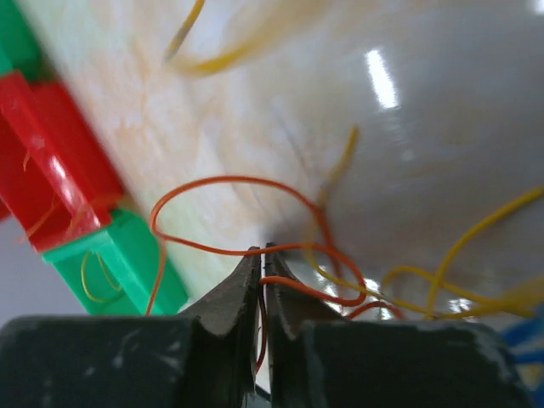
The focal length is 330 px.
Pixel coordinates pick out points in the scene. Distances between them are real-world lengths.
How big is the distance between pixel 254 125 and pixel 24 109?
0.20 meters

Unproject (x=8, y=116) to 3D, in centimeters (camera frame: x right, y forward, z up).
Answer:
(-18.3, 22.8, 6.2)

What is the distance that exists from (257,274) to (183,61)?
81 millimetres

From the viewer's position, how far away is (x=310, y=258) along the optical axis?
5.10 inches

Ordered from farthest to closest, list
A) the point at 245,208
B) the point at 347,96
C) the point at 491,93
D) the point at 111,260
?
the point at 111,260 > the point at 245,208 > the point at 347,96 > the point at 491,93

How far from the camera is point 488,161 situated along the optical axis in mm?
64

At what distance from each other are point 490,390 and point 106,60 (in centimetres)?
19.7

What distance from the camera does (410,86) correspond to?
67mm

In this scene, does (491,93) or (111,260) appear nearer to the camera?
(491,93)

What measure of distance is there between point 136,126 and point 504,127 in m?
0.18

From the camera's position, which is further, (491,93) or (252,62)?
(252,62)

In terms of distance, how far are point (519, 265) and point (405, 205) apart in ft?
0.09

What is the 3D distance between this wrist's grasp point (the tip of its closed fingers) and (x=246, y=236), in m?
0.02

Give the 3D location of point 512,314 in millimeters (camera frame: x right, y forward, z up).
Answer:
(57, 78, -26)

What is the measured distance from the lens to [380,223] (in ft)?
0.31

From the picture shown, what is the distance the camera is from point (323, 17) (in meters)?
0.07

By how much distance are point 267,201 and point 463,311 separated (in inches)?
2.93

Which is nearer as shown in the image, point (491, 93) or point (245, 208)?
point (491, 93)

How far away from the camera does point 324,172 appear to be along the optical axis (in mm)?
99

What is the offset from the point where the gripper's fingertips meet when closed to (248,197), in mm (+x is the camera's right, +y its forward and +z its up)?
(-6, -9, 24)

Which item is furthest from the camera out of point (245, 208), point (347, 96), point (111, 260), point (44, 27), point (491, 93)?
point (111, 260)

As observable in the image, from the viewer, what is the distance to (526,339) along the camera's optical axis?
0.08 m

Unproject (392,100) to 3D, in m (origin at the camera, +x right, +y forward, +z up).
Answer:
(0.026, 0.072, 0.023)

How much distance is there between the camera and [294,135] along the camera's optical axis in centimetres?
10.0

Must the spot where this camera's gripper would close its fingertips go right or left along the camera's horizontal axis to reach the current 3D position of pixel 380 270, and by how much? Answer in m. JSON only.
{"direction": "right", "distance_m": 0.038}

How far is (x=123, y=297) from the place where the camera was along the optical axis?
1.265 feet

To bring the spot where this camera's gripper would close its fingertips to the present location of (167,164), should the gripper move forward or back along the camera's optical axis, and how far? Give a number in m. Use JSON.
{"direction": "forward", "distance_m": 0.036}
